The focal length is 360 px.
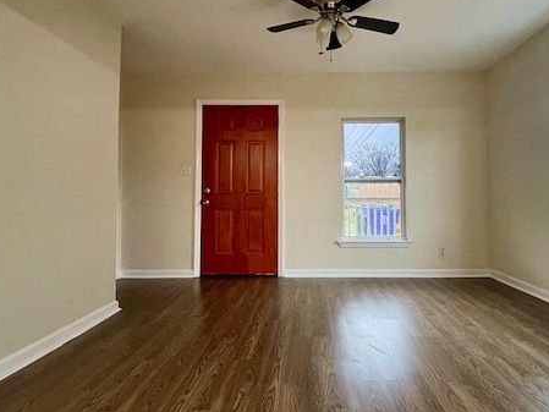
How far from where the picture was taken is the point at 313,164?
13.9ft

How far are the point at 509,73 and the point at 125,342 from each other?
13.8ft

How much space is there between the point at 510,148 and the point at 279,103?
2.62 meters

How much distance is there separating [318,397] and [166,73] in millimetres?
3918

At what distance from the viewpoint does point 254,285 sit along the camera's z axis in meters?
3.96

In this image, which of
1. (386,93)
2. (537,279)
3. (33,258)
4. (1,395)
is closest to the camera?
(1,395)

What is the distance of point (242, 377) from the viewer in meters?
1.93

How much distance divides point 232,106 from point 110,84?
5.33 ft

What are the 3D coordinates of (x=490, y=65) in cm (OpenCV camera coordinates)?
(248, -161, 373)

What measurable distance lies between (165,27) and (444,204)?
3.46m

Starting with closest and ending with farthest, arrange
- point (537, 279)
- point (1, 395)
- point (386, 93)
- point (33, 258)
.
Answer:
1. point (1, 395)
2. point (33, 258)
3. point (537, 279)
4. point (386, 93)

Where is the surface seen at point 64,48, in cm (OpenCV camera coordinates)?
(-136, -104, 246)

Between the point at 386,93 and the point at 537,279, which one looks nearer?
the point at 537,279

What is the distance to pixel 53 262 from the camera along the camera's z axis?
2.45 meters

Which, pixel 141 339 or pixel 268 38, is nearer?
pixel 141 339

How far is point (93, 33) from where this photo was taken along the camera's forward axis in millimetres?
2763

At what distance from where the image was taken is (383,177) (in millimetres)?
4212

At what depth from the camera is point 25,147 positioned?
2176mm

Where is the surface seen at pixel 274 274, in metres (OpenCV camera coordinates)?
(0.03, 0.80, 4.36)

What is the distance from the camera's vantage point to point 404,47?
3317 millimetres

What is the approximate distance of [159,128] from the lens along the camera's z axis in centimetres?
443

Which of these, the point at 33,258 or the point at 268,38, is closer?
the point at 33,258

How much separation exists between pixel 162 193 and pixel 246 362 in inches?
111
